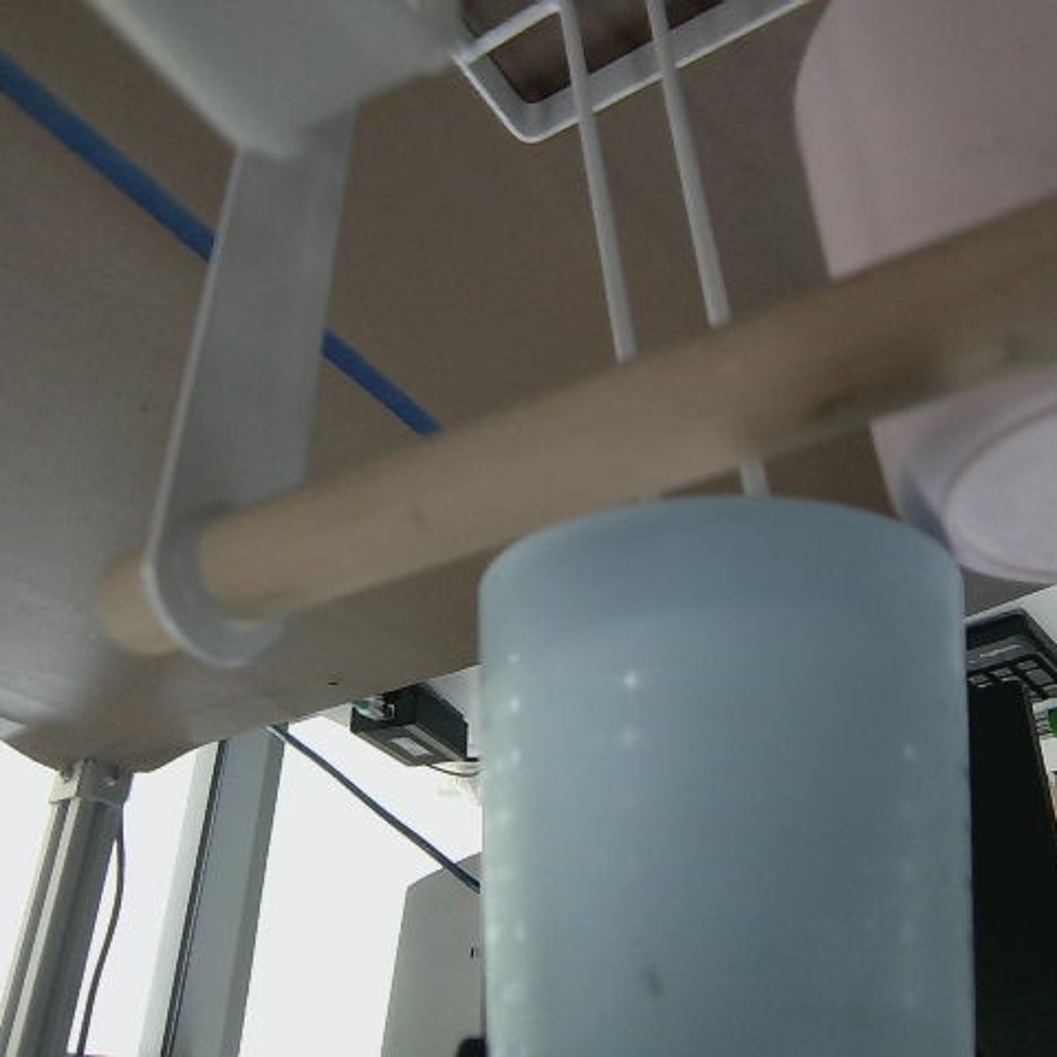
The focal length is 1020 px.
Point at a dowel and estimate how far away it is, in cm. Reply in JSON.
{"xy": [694, 421], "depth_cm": 9.1}
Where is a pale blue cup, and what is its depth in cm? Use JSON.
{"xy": [716, 771], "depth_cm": 9.8}
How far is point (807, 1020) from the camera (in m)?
0.096
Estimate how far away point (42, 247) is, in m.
0.291
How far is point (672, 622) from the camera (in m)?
0.102
